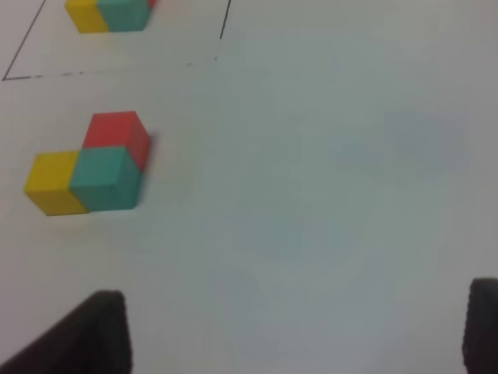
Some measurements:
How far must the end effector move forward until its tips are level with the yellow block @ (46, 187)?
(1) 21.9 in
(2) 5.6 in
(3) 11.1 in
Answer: 3
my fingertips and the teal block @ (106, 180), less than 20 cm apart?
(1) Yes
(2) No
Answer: 2
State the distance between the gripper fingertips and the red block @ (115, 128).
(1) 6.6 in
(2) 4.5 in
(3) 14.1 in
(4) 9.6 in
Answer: 3
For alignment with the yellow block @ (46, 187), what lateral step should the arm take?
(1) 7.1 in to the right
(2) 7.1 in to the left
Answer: 2
